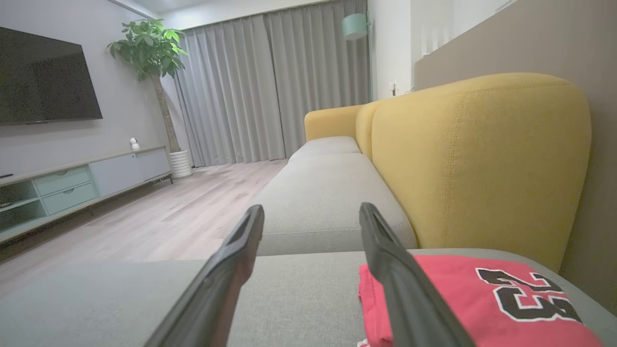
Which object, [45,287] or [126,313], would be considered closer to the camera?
[126,313]

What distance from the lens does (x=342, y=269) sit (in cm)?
41.0

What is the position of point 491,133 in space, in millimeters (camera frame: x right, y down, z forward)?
(359, -116, 456)

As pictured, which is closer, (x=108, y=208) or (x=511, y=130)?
(x=511, y=130)

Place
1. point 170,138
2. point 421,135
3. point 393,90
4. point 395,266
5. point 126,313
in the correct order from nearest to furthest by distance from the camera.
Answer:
point 395,266 < point 126,313 < point 421,135 < point 393,90 < point 170,138

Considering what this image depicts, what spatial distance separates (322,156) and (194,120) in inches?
127.62

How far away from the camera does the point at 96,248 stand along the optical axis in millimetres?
1485

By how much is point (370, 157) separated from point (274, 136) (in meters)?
2.533

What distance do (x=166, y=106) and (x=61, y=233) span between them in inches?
83.02

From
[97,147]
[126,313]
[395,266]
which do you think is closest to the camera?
[395,266]

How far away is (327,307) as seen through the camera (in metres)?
0.323

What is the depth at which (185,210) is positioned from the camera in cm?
198.1

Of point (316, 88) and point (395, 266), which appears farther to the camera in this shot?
point (316, 88)

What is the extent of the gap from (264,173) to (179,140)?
5.857ft

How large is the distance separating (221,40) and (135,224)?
3.049 meters

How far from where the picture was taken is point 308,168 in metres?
1.250

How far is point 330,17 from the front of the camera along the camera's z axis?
10.778ft

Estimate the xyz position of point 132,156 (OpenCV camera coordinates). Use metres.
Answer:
(-1.851, -0.378, 2.451)

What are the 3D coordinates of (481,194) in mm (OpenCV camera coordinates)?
(363, 4, 491)

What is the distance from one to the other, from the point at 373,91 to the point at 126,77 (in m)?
3.158

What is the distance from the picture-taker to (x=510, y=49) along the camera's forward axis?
0.683 m

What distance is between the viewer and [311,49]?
11.269 ft

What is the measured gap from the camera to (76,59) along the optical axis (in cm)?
215.1
